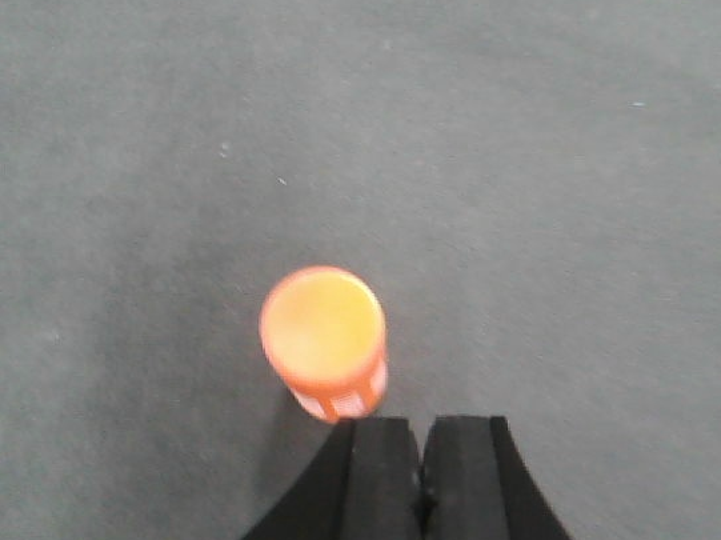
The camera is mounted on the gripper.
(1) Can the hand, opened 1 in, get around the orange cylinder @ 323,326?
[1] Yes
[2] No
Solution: [2]
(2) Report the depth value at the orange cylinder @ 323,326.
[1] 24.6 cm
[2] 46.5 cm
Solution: [1]
